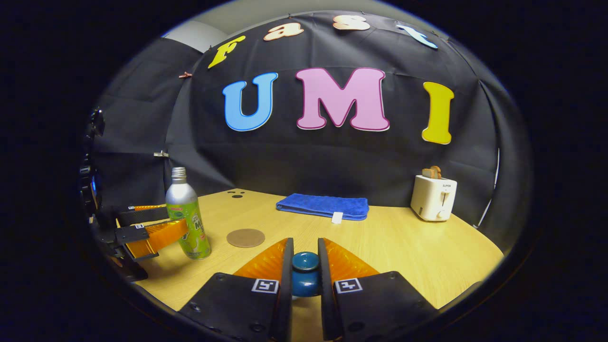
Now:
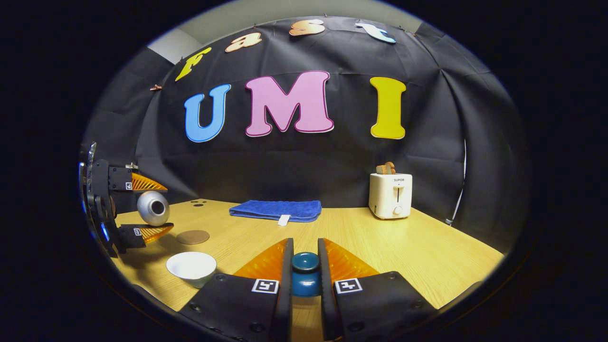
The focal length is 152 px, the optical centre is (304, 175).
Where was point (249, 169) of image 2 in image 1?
[298, 162]
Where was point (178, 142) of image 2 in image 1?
[216, 130]
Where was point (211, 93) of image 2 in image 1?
[254, 81]
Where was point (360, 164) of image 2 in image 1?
[408, 165]
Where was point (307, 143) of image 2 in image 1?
[360, 140]
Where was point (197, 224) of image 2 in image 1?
[244, 220]
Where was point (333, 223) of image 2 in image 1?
[382, 222]
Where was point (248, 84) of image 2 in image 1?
[298, 74]
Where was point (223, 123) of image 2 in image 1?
[271, 113]
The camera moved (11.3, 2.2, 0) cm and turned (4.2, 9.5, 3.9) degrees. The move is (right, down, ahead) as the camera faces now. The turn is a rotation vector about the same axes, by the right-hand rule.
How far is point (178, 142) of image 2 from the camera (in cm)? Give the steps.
In image 1: (216, 130)
Lens distortion: too large to triangulate
Depth ~ 69.1 cm
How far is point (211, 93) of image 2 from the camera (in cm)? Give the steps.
In image 1: (254, 81)
Lens distortion: too large to triangulate
Depth ~ 59.3 cm
